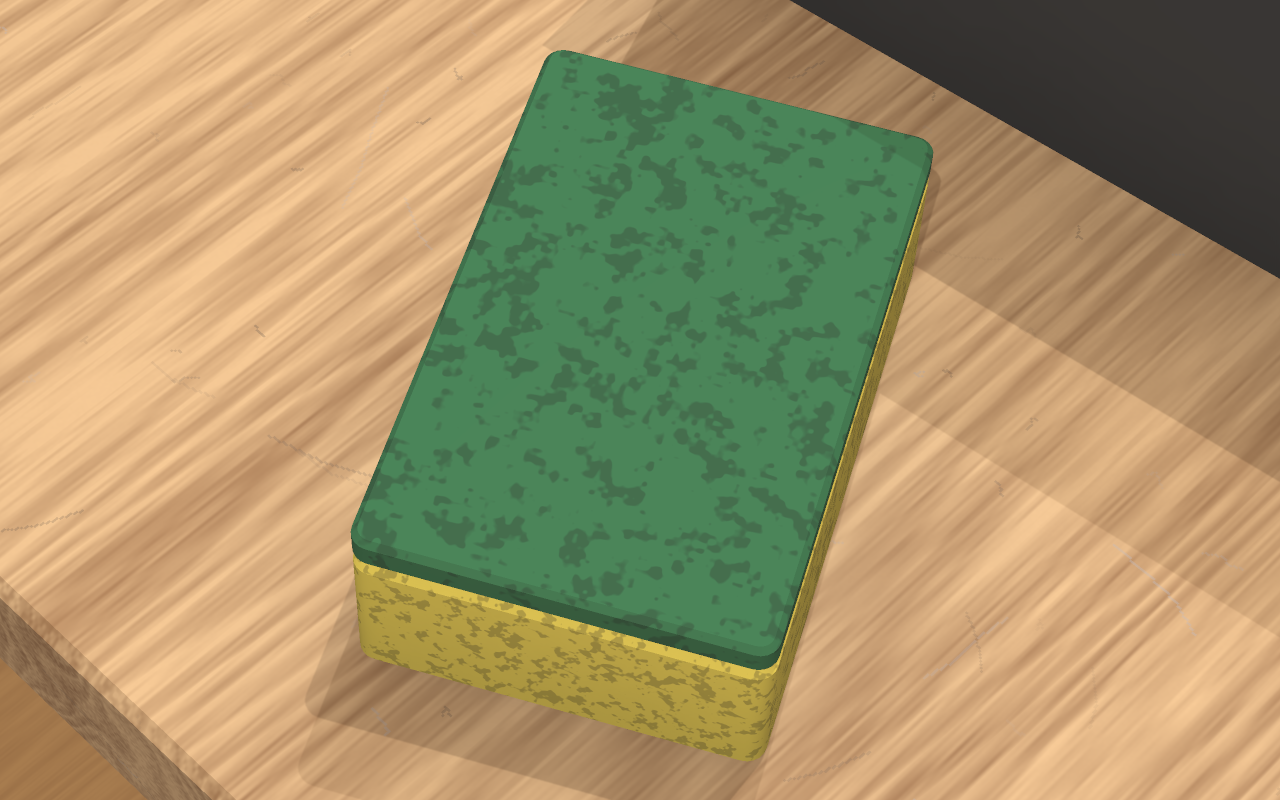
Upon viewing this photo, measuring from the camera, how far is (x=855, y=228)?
48.4 cm

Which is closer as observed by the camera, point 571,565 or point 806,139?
point 571,565

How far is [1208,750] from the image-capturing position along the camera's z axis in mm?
473

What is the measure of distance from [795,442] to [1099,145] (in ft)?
0.336

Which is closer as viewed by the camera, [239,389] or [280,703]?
[280,703]

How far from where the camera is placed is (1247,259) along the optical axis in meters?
0.527

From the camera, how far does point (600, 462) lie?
0.458 meters

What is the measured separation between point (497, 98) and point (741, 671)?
13.8 cm

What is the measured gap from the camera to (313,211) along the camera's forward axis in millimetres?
527

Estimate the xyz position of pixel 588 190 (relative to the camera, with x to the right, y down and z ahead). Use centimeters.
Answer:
(-0.8, -3.3, 48.6)

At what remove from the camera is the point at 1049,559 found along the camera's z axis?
0.492 metres

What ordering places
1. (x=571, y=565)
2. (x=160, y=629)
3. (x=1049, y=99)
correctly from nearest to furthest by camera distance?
(x=571, y=565), (x=160, y=629), (x=1049, y=99)

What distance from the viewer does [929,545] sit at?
0.493 meters

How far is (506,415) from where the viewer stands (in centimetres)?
46.2

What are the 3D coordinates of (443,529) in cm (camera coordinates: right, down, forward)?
(-2.9, 1.9, 45.0)

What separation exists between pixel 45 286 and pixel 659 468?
0.398 feet

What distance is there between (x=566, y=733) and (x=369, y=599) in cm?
3.8

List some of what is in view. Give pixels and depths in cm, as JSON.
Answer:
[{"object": "sponge", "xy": [642, 404], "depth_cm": 46.4}]
